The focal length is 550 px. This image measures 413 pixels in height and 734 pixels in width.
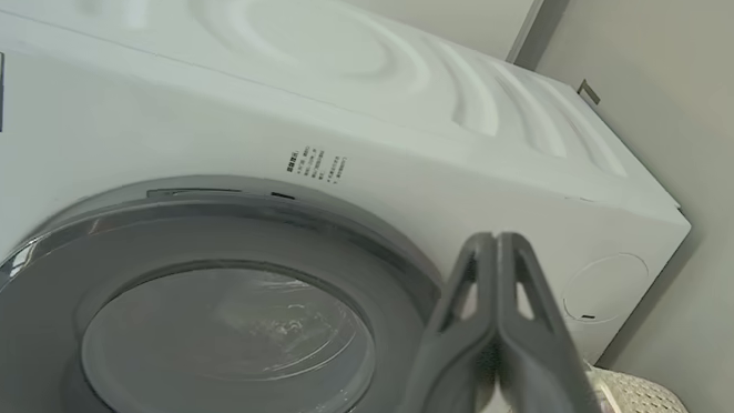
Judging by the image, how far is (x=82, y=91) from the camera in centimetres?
44.1

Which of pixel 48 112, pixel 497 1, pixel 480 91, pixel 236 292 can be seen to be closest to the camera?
pixel 48 112

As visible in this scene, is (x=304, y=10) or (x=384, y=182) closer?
(x=384, y=182)

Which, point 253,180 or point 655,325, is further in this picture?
point 655,325

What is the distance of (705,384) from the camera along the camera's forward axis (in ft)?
1.80

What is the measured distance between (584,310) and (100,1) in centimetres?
57.1

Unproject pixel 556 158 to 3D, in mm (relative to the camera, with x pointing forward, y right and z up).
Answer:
(597, 213, 56)

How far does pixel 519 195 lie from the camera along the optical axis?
515 mm

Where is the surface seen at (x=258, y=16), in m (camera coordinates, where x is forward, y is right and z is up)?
(0.631, -0.118, 0.211)

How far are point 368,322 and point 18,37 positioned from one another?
35.7cm

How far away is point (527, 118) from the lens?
2.213 ft

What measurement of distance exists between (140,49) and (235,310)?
0.26m

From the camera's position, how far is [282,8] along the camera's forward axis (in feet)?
2.26

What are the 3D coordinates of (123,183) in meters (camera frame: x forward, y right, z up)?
(0.490, -0.196, 0.019)

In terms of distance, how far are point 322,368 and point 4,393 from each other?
282 millimetres

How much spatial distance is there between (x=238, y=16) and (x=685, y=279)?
0.59 meters

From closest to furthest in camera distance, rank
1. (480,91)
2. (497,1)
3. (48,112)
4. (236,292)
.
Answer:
(48,112) → (236,292) → (480,91) → (497,1)

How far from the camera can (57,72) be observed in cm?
42.8

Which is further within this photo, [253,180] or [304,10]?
[304,10]

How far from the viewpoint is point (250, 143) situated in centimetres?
48.1

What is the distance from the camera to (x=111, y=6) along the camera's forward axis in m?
0.51

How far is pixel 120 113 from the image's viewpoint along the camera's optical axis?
0.46m

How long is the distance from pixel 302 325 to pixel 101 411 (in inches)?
8.45
